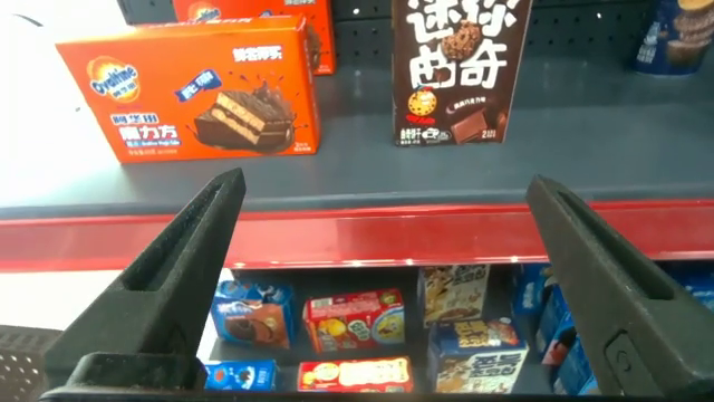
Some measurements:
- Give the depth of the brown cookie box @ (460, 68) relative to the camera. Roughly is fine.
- About 0.26 metres.
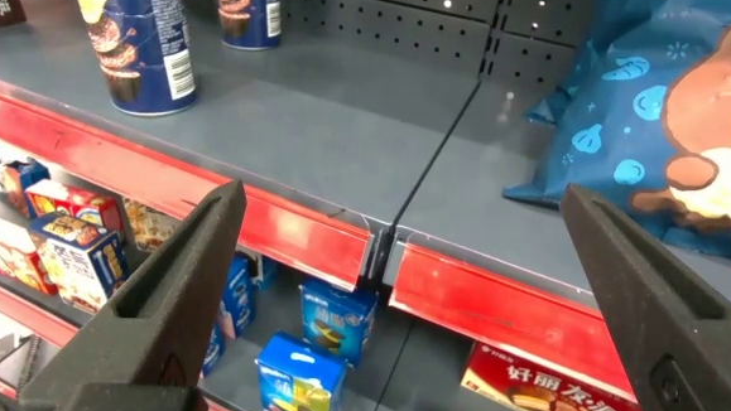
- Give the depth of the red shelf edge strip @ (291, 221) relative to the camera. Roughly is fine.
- About 0.27 metres.
